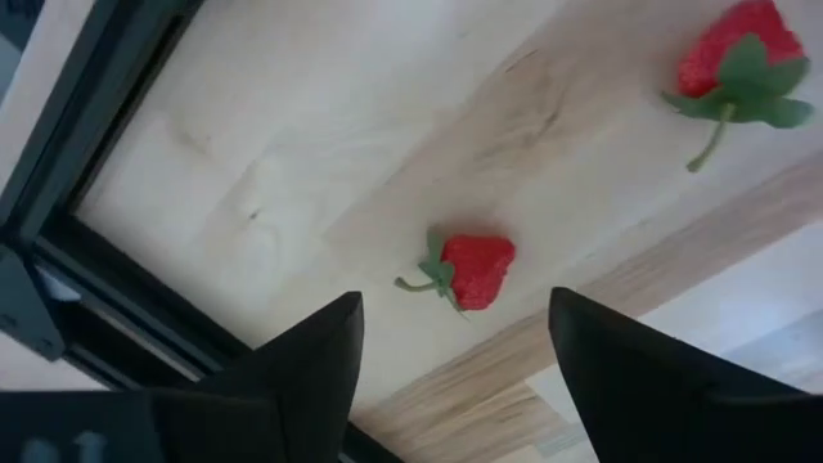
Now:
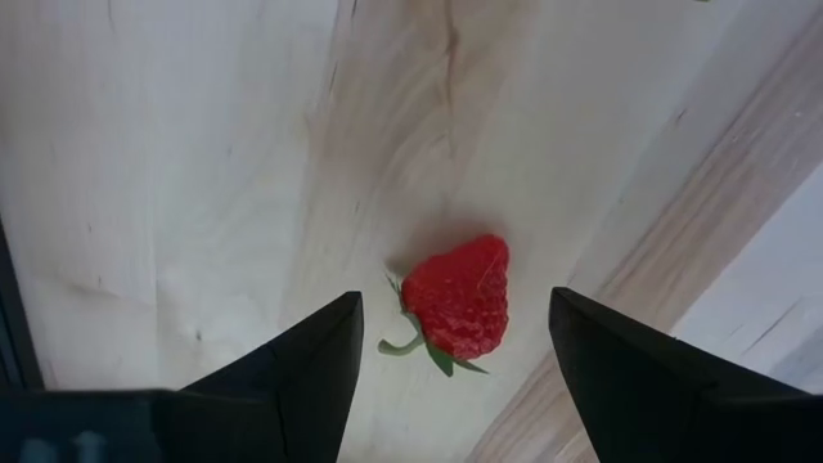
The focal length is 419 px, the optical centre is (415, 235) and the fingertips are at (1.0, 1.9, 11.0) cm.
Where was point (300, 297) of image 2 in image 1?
[355, 220]
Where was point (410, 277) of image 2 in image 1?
[455, 241]
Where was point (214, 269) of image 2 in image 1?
[305, 173]
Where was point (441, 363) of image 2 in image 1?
[452, 303]
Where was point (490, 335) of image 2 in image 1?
[486, 298]
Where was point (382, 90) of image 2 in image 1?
[497, 121]
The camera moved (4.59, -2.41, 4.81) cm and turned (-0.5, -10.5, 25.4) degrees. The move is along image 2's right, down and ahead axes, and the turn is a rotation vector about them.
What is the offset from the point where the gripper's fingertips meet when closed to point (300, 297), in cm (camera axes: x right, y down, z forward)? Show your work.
Same point in image 1: (355, 220)
Lens distortion: small
Corrected for the turn = (355, 220) rotated by (0.5, 10.5, -25.4) degrees = (428, 227)
Disparity in x = 428 - 300 = 128 px
Pixels from centre = 428 - 415 = 13 px
Depth = (focal length * move right - pixels from centre * move ahead) / disparity = (419 * 4.59 - 13 * 4.81) / 128 = (1923.21 - 62.53) / 128 = 1860.68 / 128 = 14.5 cm
Right of the camera = (x - centre x) * depth / focal length = (300 - 415) * 14.5 / 419 = -4.0 cm
Down from the camera = (y - centre y) * depth / focal length = (297 - 235) * 14.5 / 419 = 2.1 cm
From the fingertips = (right, down, depth) - fingertips = (-4.0, 2.1, 14.5) - (1.0, 1.9, 11.0) = (-5.0, 0.2, 3.5) cm
Between the fingers? no
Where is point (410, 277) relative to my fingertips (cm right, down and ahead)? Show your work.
Same point in image 1: (455, 241)
Lens distortion: small
Corrected for the turn = (455, 241) rotated by (0.5, 10.5, -25.4) degrees = (530, 202)
Disparity in x = 530 - 410 = 120 px
Pixels from centre = 530 - 415 = 115 px
Depth = (focal length * move right - pixels from centre * move ahead) / disparity = (419 * 4.59 - 115 * 4.81) / 120 = (1923.21 - 553.15) / 120 = 1370.06 / 120 = 11.4 cm
Right of the camera = (x - centre x) * depth / focal length = (410 - 415) * 11.4 / 419 = -0.1 cm
Down from the camera = (y - centre y) * depth / focal length = (277 - 235) * 11.4 / 419 = 1.1 cm
From the fingertips = (right, down, depth) - fingertips = (-0.1, 1.1, 11.4) - (1.0, 1.9, 11.0) = (-1.1, -0.8, 0.4) cm
Between the fingers? maybe
